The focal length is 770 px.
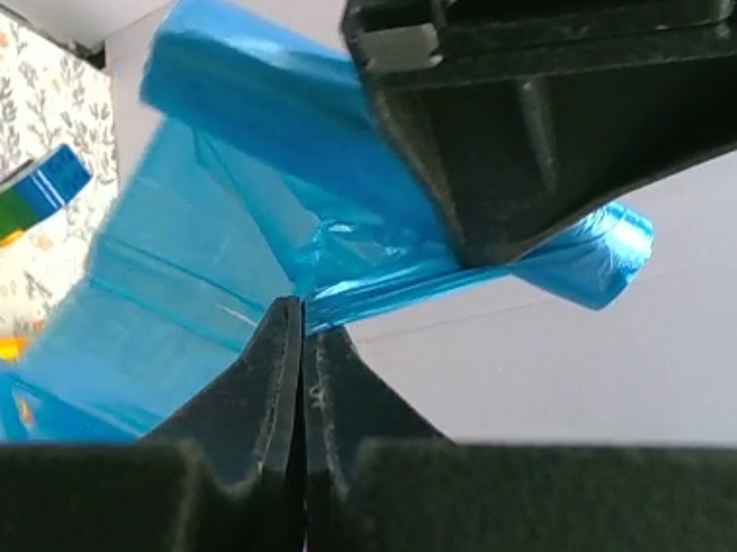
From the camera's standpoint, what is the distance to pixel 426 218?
0.567 feet

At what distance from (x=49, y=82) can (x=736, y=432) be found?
0.655 metres

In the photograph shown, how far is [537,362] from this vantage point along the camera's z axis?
592mm

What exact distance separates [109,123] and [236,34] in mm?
686

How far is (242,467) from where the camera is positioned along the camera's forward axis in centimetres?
7.2

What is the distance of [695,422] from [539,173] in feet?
1.511

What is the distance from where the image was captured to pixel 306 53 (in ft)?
0.520

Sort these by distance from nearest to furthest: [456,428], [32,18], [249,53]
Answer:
[249,53] → [456,428] → [32,18]

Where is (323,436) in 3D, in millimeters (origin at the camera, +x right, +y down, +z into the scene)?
(-5, 17, 83)

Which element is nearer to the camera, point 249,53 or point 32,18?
point 249,53

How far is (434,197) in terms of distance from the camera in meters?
0.152

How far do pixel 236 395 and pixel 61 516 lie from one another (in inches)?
2.48

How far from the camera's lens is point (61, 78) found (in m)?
0.736

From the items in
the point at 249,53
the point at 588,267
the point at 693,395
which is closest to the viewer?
the point at 249,53

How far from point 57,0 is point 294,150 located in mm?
728

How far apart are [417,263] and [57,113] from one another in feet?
2.091

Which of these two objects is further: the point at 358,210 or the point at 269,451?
the point at 358,210

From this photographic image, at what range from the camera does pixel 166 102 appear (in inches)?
6.40

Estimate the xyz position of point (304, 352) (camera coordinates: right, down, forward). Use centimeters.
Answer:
(-1.0, 1.1, 11.3)

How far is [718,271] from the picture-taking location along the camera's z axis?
0.557 meters

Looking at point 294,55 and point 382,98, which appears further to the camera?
point 294,55

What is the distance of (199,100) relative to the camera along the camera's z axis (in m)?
0.161

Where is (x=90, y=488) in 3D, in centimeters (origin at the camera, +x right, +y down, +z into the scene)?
(-1.2, 0.9, 3.3)
